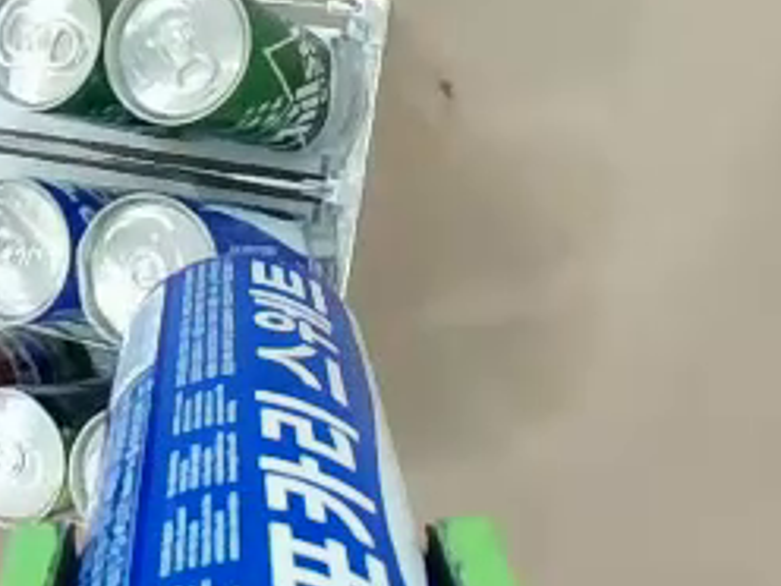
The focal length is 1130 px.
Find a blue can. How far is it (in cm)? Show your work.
Location: (14, 253)
Edges: (10, 318), (38, 179)
Size in pixels = √((38 - 10)² + (318 - 179)²) = 142 px
Actual size ≈ 4.9 cm
Depth = focal length · actual size / size in pixels = 1130 · 4.9 / 142 = 39.0 cm
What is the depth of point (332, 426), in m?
0.152
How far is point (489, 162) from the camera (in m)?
0.472
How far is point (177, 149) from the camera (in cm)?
51.1
